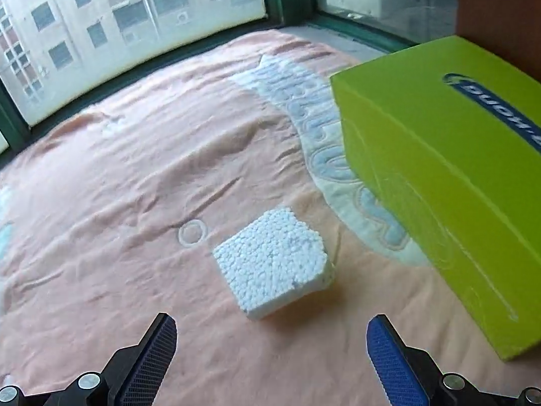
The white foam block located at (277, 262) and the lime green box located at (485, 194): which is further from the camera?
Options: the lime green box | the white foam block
the white foam block
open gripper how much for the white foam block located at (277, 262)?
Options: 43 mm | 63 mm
63 mm
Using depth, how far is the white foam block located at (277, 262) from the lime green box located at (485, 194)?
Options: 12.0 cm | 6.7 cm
12.0 cm
